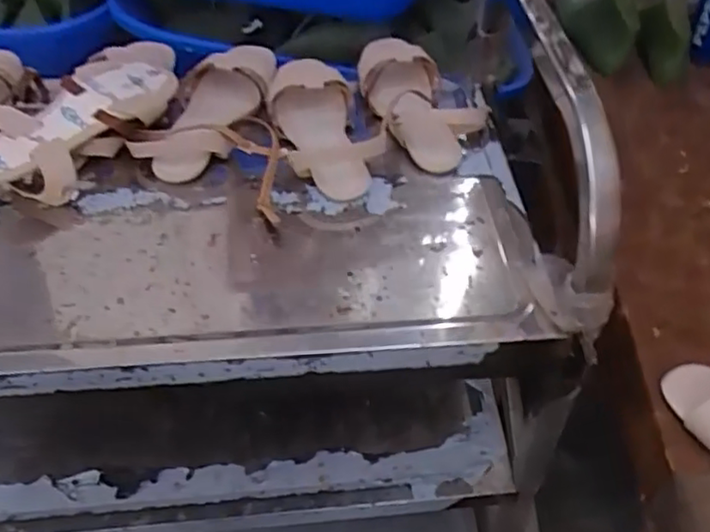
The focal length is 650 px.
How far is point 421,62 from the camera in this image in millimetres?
791

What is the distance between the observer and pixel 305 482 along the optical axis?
0.734 metres

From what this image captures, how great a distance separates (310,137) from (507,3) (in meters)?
0.275

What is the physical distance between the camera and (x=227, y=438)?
804 millimetres

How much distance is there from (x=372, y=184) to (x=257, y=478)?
1.171ft

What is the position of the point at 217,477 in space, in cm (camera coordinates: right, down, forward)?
(-15.5, 24.2, 73.9)

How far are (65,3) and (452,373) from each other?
0.850m

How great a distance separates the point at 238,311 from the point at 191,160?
0.731ft

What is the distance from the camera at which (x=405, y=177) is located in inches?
27.54

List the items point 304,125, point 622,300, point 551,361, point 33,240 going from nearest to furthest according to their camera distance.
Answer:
point 551,361
point 622,300
point 33,240
point 304,125

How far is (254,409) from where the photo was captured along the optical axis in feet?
2.656

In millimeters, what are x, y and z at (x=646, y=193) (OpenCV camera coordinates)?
(339, -84, 733)

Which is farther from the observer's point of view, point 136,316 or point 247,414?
point 247,414

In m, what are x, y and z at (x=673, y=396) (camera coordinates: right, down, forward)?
(0.268, 0.110, 0.514)

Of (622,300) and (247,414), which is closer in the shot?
(622,300)

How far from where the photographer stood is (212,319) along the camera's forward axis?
1.823 ft

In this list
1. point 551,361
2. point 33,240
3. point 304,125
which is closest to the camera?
point 551,361

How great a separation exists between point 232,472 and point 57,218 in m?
0.326

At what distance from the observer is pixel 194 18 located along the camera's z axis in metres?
1.017

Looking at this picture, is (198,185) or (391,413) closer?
(198,185)

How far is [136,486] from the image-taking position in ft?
2.430

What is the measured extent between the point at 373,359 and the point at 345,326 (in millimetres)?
38

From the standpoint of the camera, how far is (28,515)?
0.723 metres
